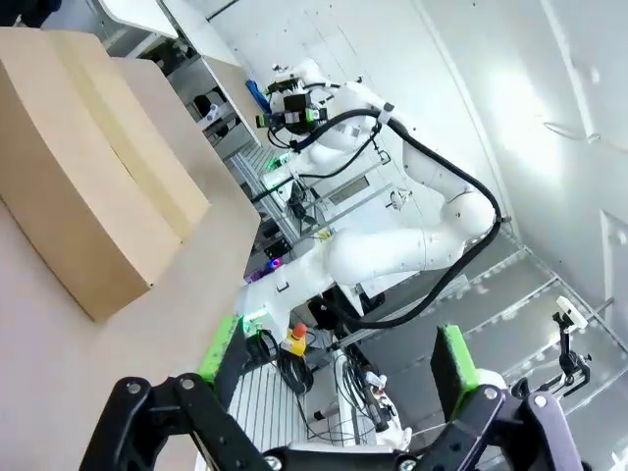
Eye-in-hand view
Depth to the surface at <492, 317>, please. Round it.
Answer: About 288 centimetres
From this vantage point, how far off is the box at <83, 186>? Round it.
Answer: About 30 centimetres
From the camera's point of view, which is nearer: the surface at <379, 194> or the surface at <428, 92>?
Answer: The surface at <379, 194>
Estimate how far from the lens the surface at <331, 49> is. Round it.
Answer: About 291 centimetres
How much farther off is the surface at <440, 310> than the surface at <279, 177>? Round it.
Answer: About 135 centimetres
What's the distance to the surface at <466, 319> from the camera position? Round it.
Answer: About 300 centimetres
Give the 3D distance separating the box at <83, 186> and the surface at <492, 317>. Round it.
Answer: About 325 centimetres
